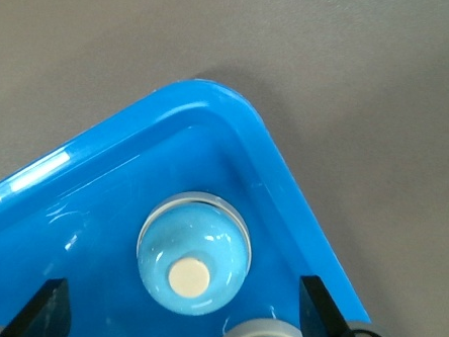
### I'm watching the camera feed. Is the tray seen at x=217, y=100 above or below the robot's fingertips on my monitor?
Above.

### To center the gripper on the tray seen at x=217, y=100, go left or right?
Right.

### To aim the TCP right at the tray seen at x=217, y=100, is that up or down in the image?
Up.

